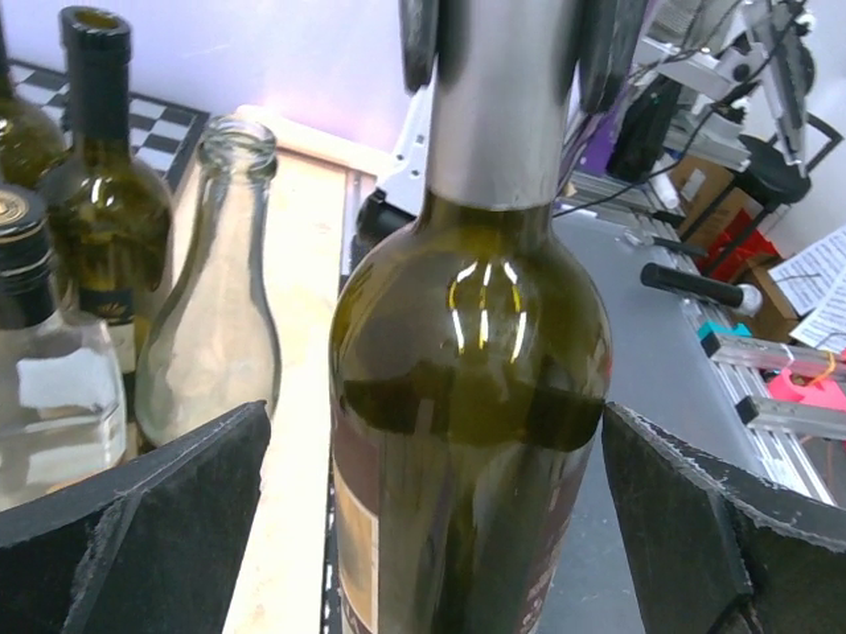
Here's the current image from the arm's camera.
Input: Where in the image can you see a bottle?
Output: [471, 396]
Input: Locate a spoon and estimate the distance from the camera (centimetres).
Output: Not in view.
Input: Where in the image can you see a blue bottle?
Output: Not found.
